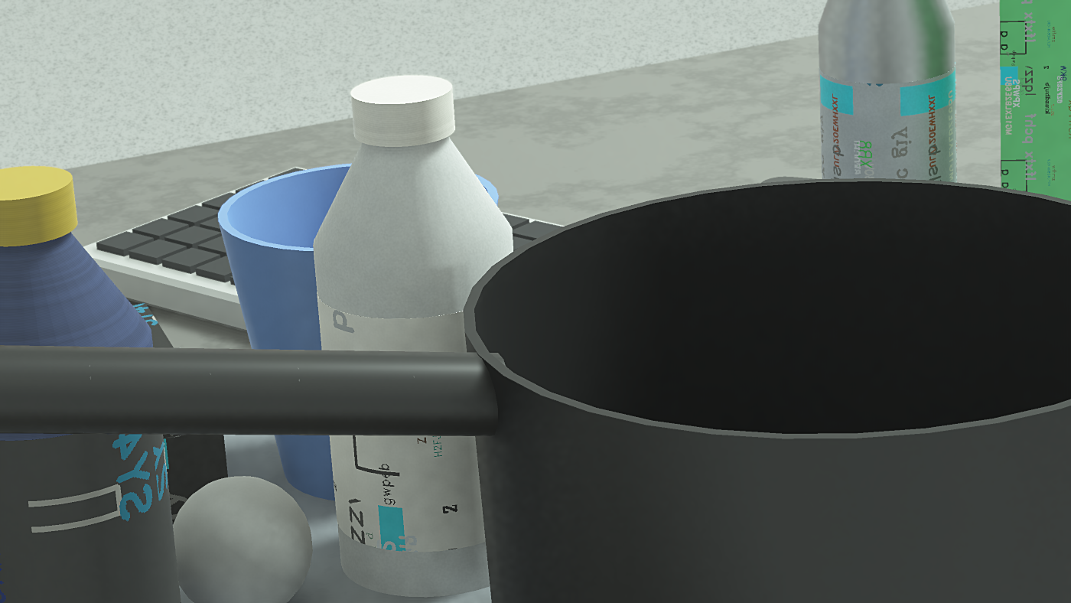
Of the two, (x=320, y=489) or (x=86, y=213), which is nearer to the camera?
(x=320, y=489)

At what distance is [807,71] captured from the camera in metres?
1.446

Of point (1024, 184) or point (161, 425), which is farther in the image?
point (1024, 184)

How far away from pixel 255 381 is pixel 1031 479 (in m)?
0.194

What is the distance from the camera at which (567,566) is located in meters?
0.785

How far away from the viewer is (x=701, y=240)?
0.919m

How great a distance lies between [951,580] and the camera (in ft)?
2.461

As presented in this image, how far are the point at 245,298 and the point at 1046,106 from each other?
294 millimetres

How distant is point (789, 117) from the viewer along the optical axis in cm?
137.8

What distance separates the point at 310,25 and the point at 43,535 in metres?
4.462

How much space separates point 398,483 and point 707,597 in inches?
7.19

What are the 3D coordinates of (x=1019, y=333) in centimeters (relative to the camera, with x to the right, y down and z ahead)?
(14.3, 0.9, 91.1)

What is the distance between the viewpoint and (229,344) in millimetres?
1148

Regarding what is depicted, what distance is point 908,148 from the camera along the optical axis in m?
1.103

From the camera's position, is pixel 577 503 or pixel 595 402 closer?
pixel 577 503

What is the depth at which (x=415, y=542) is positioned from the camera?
3.040ft

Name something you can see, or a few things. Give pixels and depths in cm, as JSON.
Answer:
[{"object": "bottle", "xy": [406, 298], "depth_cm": 90.0}]

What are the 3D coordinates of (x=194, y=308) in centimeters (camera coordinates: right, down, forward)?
(-12.9, 0.3, 117.1)
